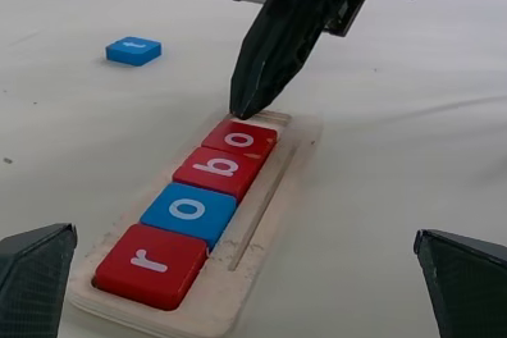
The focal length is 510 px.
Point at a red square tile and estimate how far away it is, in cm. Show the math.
Location: (151, 268)
Opposite edges: (109, 252), (194, 278)
Span in the image = √((194 − 109)² + (278 − 252)²) = 89 px
Real span ≈ 3.3 cm
Distance = focal length × real span / span in the image = 510 × 3.3 / 89 = 18.9 cm
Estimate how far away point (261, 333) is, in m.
0.179
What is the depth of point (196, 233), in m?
0.196
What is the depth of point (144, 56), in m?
0.373
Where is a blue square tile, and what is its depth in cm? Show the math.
Location: (196, 211)
Opposite edges: (156, 198), (226, 225)
Span in the image = √((226 − 156)² + (225 − 198)²) = 75 px
Real span ≈ 3.2 cm
Distance = focal length × real span / span in the image = 510 × 3.2 / 75 = 21.8 cm
